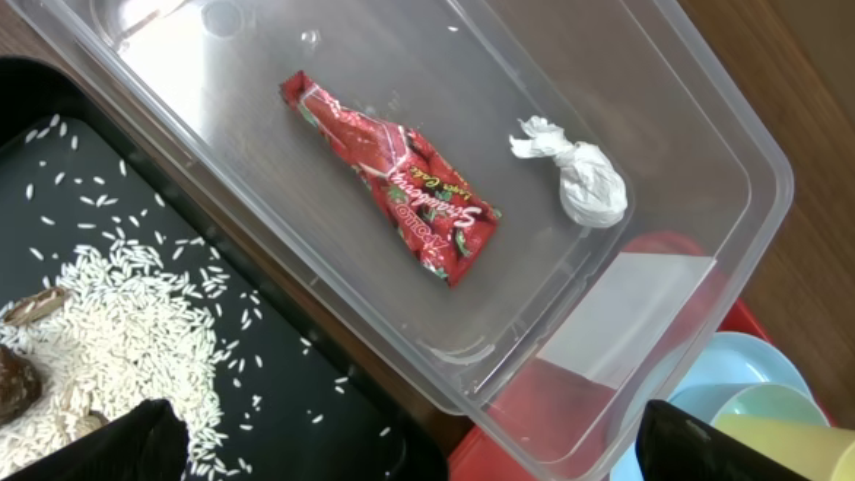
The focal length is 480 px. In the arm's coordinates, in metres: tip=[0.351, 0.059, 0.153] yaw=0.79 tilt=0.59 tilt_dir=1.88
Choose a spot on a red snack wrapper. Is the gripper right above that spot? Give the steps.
Red snack wrapper: pixel (442, 217)
Spot straight below the gripper: (317, 339)
Offset right in the image: about 0.065 m
Offset up in the image: about 0.067 m
Image right, in the arm's axes = (cos(yaw), sin(yaw)) = (cos(0.79), sin(0.79)) = (0.704, 0.710)
Image up, in the arm's axes = (-sin(yaw), cos(yaw)) = (-0.710, 0.704)
Move = offset right * image right + offset up * image up = 0.065 * (0.704, 0.710) + 0.067 * (-0.710, 0.704) = (-0.002, 0.093) m
Target = tip + move = (0.351, 0.059) + (-0.002, 0.093) = (0.349, 0.152) m
Length of the move = sqrt((-0.002)^2 + 0.093^2) = 0.093 m
Lined up (within 0.02 m)? 0.093 >= 0.02, so no
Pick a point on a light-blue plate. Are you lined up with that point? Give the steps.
Light-blue plate: pixel (737, 360)
Spot straight below the gripper: (317, 339)
Offset right in the image: about 0.288 m
Offset up in the image: about -0.020 m
Image right, in the arm's axes = (cos(yaw), sin(yaw)) = (cos(0.79), sin(0.79)) = (0.704, 0.710)
Image up, in the arm's axes = (-sin(yaw), cos(yaw)) = (-0.710, 0.704)
Move = offset right * image right + offset up * image up = 0.288 * (0.704, 0.710) + (-0.020) * (-0.710, 0.704) = (0.217, 0.190) m
Target = tip + move = (0.351, 0.059) + (0.217, 0.190) = (0.568, 0.249) m
Length of the move = sqrt(0.217^2 + 0.190^2) = 0.288 m
Lined up (within 0.02 m)? 0.288 >= 0.02, so no
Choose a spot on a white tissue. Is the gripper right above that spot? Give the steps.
White tissue: pixel (594, 203)
Spot straight below the gripper: (317, 339)
Offset right in the image: about 0.152 m
Offset up in the image: about 0.078 m
Image right, in the arm's axes = (cos(yaw), sin(yaw)) = (cos(0.79), sin(0.79)) = (0.704, 0.710)
Image up, in the arm's axes = (-sin(yaw), cos(yaw)) = (-0.710, 0.704)
Move = offset right * image right + offset up * image up = 0.152 * (0.704, 0.710) + 0.078 * (-0.710, 0.704) = (0.052, 0.163) m
Target = tip + move = (0.351, 0.059) + (0.052, 0.163) = (0.403, 0.222) m
Length of the move = sqrt(0.052^2 + 0.163^2) = 0.171 m
Lined up (within 0.02 m)? 0.171 >= 0.02, so no
